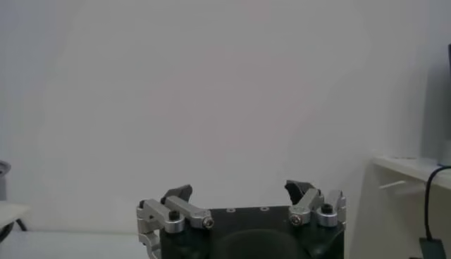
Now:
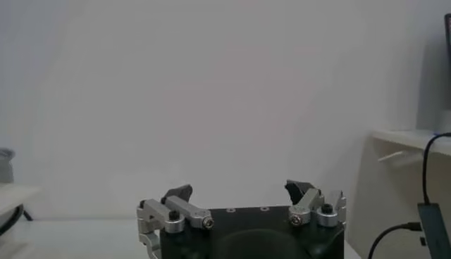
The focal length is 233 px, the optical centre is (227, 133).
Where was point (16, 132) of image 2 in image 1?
[20, 142]
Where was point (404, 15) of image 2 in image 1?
[407, 45]
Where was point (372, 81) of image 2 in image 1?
[374, 108]
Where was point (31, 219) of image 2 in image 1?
[26, 229]
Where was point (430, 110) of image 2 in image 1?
[433, 139]
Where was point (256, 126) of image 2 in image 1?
[257, 147]
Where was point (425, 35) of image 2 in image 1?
[428, 65]
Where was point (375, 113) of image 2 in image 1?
[378, 140]
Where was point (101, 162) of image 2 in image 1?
[101, 175]
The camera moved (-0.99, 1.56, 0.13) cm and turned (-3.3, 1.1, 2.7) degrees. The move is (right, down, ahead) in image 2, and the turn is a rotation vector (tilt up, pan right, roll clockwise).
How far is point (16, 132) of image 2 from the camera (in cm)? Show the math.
Match in image 1: (20, 142)
Lens distortion: small
Without the rotation = (20, 142) rotated by (3.3, -1.1, -2.7) degrees = (13, 139)
Disparity in y = 139 - 132 = 7 px, too small to triangulate
Depth by eye ~ 53.8 cm
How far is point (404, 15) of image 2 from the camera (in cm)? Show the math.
Match in image 1: (407, 45)
Lens distortion: small
Without the rotation = (407, 45) rotated by (3.3, -1.1, -2.7) degrees = (400, 22)
Disparity in y = 22 - 15 = 7 px, too small to triangulate
Depth by eye ~ 52.5 cm
